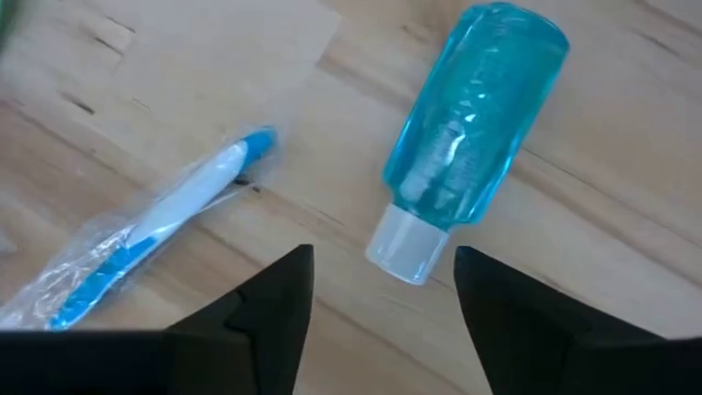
If the white cap located at (408, 244) were in the middle of the frame, which direction, right or left, would the camera turn to put the wrapped blue-and-white toothbrush located at (166, 224) there instead? Answer: Left.
Which side, left or right, should the arm veer to avoid clipping the wrapped blue-and-white toothbrush located at (166, 224)? Answer: Right.
